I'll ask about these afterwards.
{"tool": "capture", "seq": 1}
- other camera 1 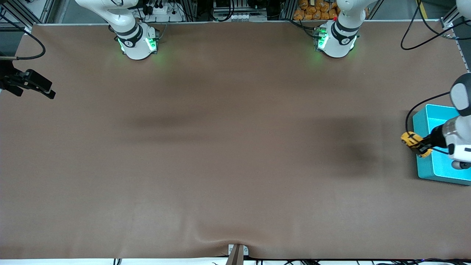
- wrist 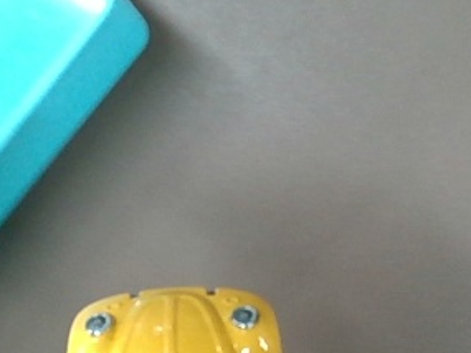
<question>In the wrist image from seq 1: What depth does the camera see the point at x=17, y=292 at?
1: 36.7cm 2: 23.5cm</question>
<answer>1: 36.7cm</answer>
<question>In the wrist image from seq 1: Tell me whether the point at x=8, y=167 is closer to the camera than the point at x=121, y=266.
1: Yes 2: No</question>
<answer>1: Yes</answer>
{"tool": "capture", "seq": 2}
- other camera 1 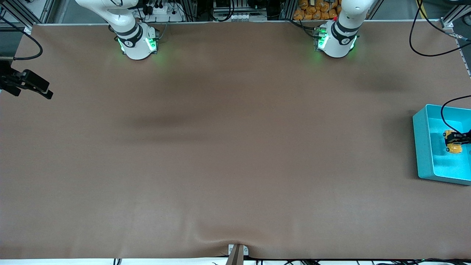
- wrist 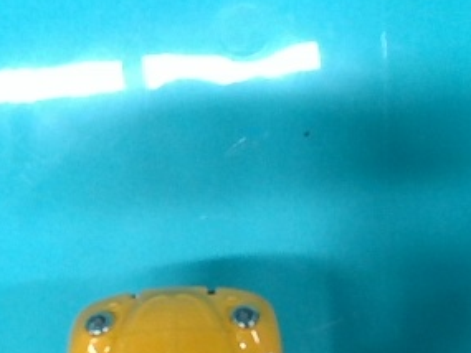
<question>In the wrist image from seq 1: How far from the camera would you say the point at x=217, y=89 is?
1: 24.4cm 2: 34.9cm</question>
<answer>2: 34.9cm</answer>
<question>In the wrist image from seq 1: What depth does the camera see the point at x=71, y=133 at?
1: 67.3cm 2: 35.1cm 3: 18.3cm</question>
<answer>2: 35.1cm</answer>
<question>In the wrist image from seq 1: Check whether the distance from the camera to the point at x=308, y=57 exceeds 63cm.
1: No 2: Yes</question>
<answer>1: No</answer>
